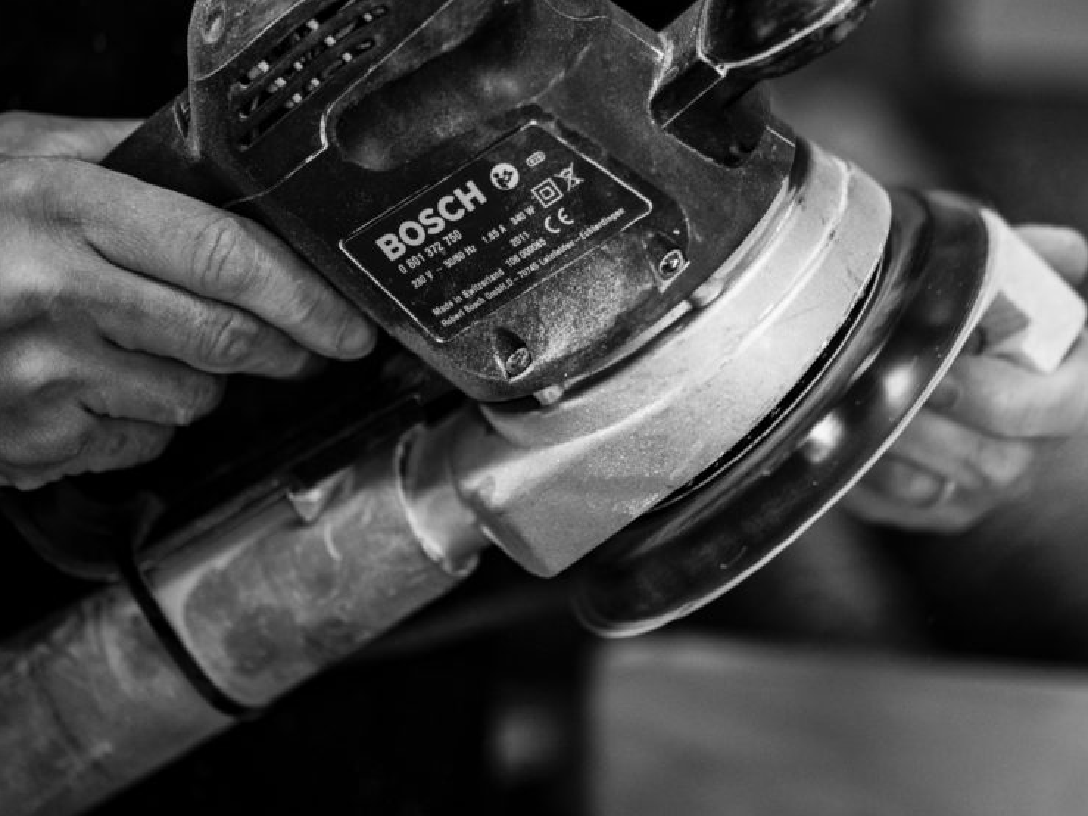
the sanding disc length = 5.9 inches
